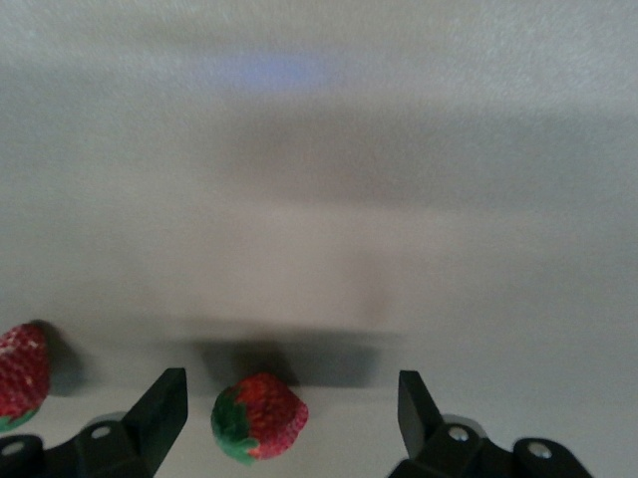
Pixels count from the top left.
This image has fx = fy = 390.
Fingertips to the red strawberry @ <23, 344>: how far (cm)? Digits only.
Answer:
10.4
